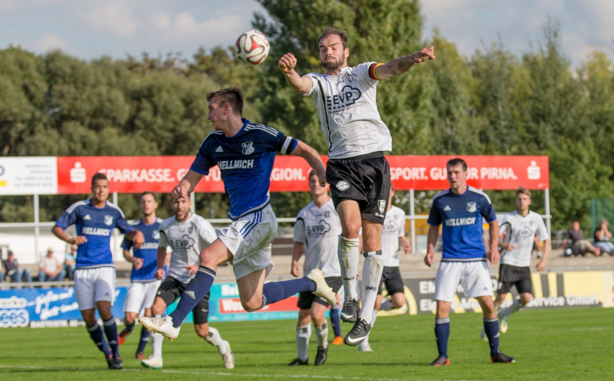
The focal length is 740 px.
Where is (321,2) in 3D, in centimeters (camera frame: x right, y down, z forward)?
(67, -869, 3409)

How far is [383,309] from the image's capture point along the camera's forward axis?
13.9 m

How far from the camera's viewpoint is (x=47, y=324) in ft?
71.6

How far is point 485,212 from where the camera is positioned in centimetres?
1056

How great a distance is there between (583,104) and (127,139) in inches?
1234

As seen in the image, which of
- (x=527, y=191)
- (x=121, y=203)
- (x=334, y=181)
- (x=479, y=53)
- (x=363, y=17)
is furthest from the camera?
(x=479, y=53)

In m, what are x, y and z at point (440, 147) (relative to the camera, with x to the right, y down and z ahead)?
(8.69, -2.79, 47.91)

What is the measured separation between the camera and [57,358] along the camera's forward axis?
1324 centimetres

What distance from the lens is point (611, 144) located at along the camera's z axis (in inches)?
1994

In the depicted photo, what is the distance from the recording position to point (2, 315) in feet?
71.3

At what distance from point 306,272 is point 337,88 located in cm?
526

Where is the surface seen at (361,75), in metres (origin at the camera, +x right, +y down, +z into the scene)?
(0.54, -1.13, 7.25)

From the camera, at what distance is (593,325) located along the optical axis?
16406 mm

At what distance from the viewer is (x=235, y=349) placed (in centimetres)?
1439

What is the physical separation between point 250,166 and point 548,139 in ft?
152

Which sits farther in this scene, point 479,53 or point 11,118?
point 479,53

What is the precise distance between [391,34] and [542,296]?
1640 centimetres

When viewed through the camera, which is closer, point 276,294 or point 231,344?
point 276,294

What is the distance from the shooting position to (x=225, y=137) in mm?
7820

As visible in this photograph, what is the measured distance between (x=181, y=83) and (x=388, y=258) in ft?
126

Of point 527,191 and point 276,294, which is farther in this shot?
point 527,191

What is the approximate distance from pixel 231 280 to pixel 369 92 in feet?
53.3

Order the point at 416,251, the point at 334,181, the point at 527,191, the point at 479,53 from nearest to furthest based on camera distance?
the point at 334,181 → the point at 527,191 → the point at 416,251 → the point at 479,53
